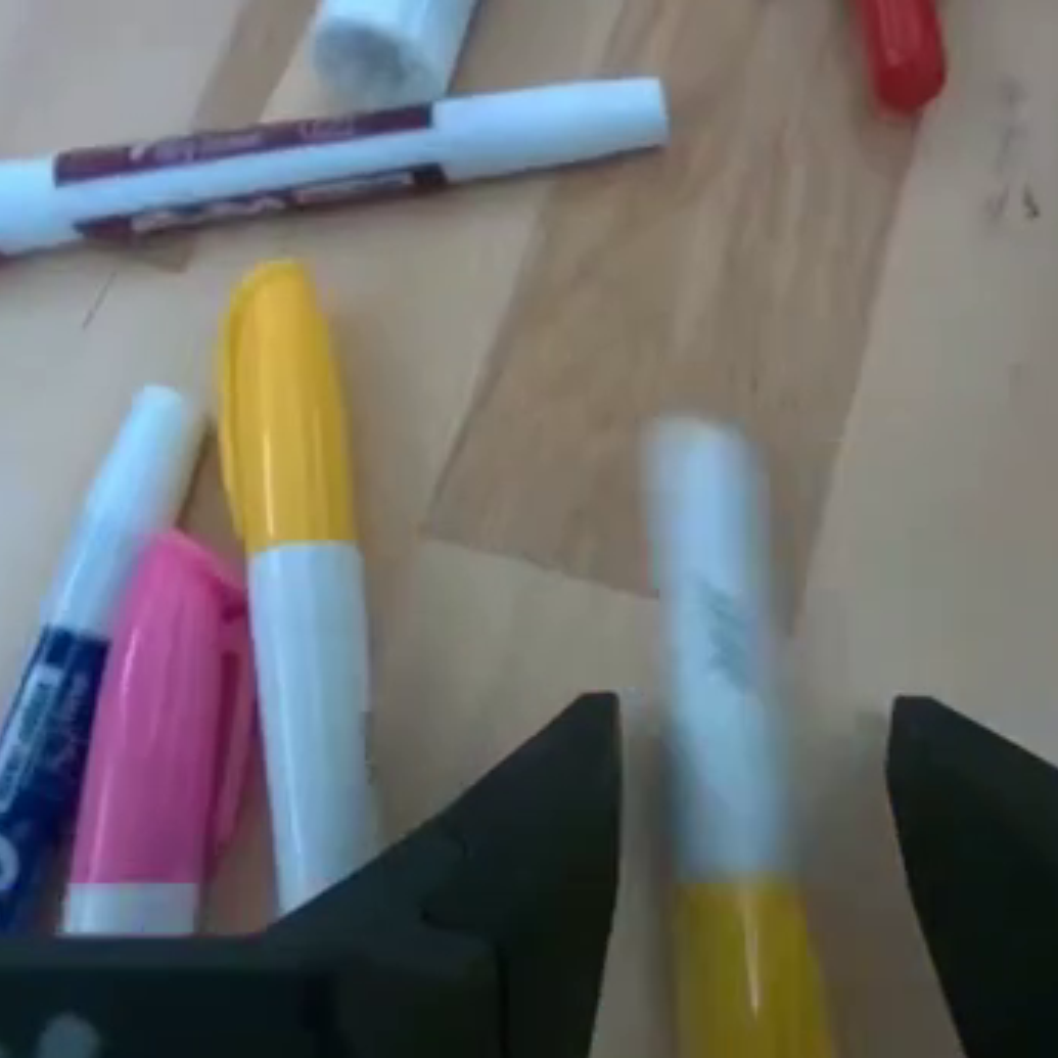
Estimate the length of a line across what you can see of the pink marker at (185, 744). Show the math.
Real size: about 1.5 cm
Opposite edges: (93, 728), (247, 756)
Size in the image = sqrt((247 - 93)^2 + (756 - 728)^2) = 157 px
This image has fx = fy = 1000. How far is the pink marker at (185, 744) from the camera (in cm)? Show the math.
Distance = focal length * real size / size in the image = 1000 * 1.5 / 157 = 9.6 cm
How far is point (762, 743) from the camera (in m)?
0.108
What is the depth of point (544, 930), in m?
0.069
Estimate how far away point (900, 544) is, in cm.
11.7
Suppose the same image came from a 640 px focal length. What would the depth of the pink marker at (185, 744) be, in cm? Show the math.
Distance = focal length * real size / size in the image = 640 * 1.5 / 157 = 6.1 cm
